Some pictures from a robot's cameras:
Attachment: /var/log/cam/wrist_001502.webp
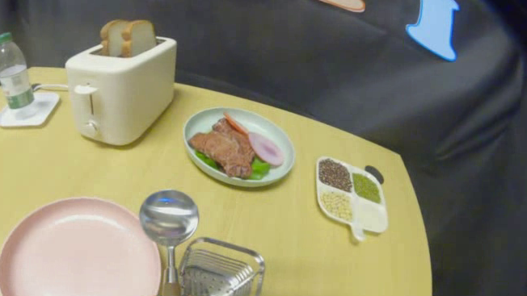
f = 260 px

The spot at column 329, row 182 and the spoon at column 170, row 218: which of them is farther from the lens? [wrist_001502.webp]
The spot at column 329, row 182.
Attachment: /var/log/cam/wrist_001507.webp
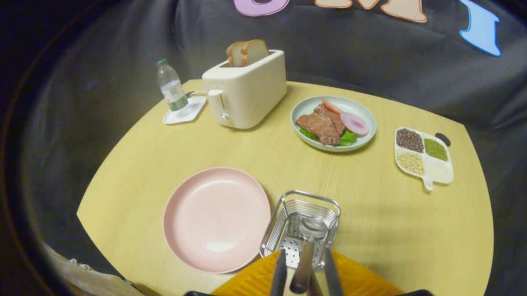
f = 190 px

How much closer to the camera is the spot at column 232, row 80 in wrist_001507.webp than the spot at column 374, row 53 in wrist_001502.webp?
21.9cm.
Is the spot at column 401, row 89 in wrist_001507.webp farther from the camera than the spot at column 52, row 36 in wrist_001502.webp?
No.
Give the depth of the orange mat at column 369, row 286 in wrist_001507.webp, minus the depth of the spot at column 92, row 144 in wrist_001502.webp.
-33.7cm.
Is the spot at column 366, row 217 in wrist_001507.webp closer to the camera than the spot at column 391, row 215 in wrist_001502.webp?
Yes.
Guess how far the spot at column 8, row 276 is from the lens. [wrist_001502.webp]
Roughly 16.1cm.
